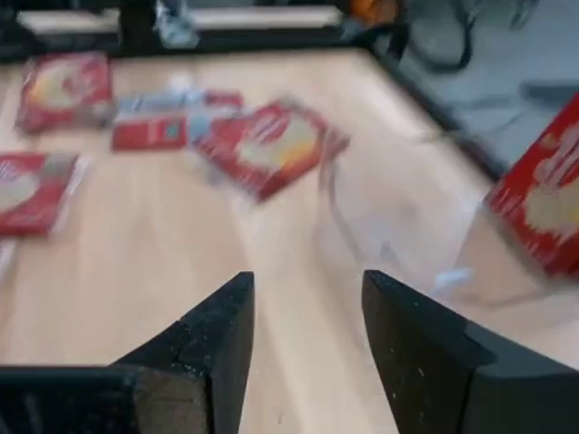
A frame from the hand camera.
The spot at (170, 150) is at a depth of forty-three centimetres.
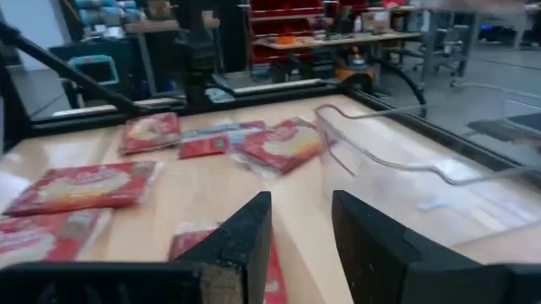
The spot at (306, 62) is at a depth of three hundred five centimetres.
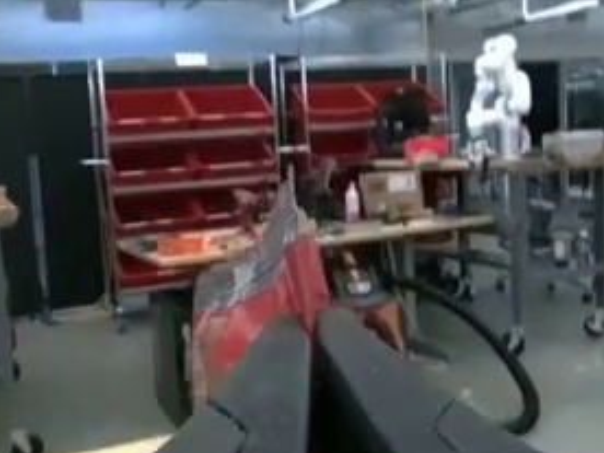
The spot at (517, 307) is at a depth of three hundred sixty-nine centimetres.
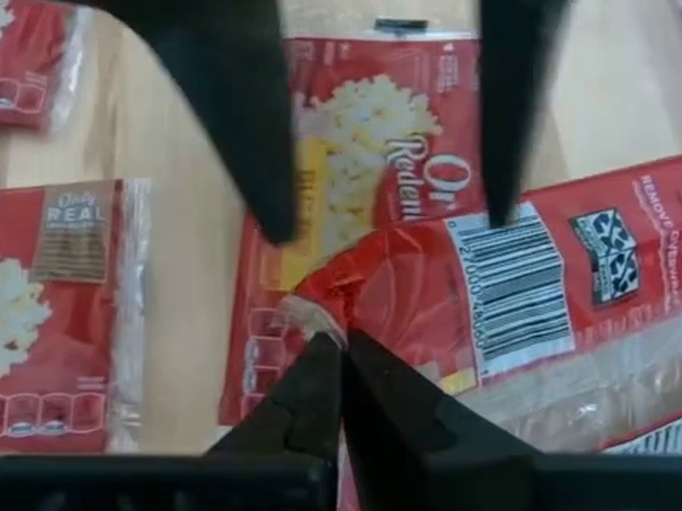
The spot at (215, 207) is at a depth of twenty centimetres.
